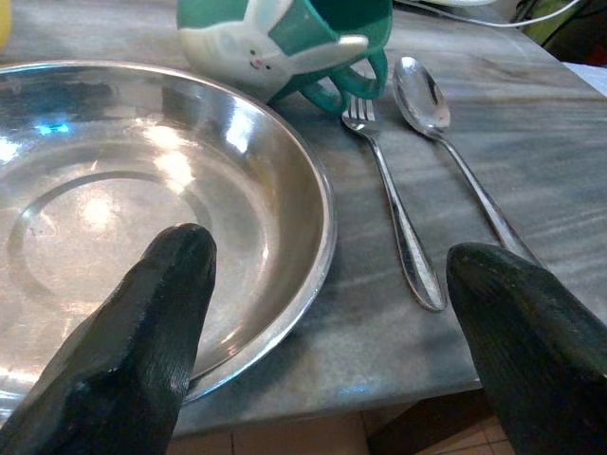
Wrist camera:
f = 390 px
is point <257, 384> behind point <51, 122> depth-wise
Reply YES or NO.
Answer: NO
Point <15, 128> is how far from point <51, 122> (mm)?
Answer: 14 millimetres
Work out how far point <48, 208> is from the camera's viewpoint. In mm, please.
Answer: 152 millimetres
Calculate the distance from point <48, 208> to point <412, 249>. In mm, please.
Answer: 157 millimetres
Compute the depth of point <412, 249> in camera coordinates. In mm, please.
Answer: 181 millimetres
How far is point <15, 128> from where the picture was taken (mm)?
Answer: 156 millimetres
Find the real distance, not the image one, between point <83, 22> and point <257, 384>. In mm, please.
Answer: 270 millimetres
